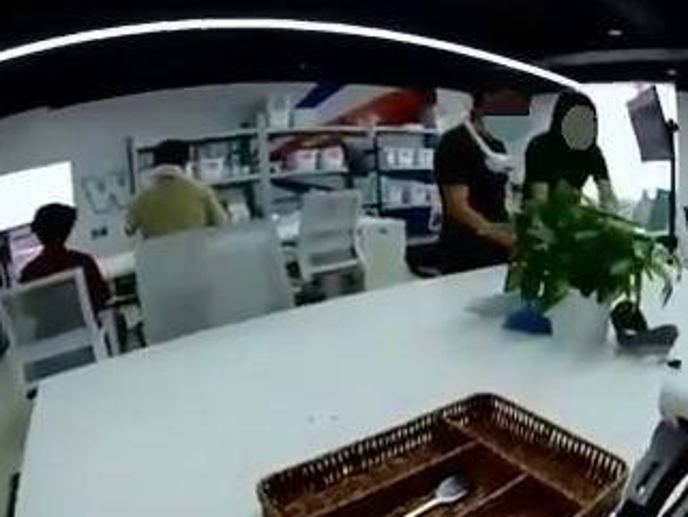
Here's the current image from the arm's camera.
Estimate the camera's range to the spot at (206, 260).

1.33m

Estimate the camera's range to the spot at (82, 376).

0.92m

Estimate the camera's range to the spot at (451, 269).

1.77m

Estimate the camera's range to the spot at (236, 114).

5.60m

